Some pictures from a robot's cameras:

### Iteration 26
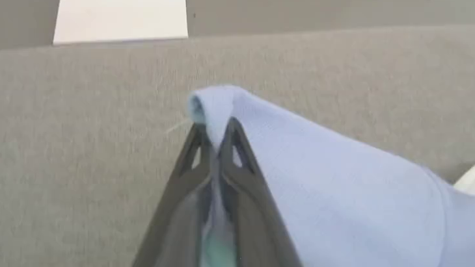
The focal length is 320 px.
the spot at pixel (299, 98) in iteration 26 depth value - 0.245 m
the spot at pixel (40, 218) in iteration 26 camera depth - 0.191 m

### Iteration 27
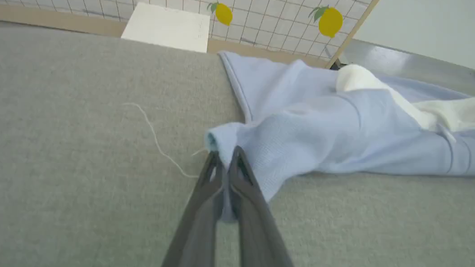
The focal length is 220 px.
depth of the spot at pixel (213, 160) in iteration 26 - 0.088 m

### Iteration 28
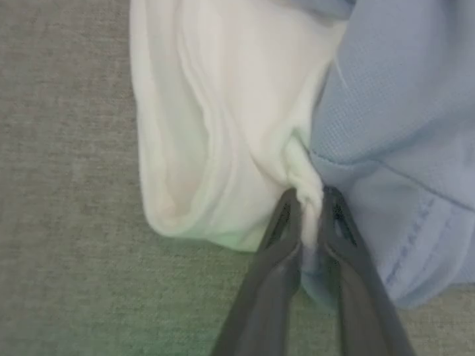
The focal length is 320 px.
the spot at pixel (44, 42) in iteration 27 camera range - 0.202 m
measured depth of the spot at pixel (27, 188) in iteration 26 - 0.196 m
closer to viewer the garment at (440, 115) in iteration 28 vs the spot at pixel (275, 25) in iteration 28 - the garment at (440, 115) in iteration 28
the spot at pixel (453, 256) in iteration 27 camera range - 0.170 m
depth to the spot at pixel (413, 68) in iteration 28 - 0.079 m
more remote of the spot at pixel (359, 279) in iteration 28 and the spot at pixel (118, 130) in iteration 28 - the spot at pixel (118, 130) in iteration 28
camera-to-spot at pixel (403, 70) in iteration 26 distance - 0.270 m
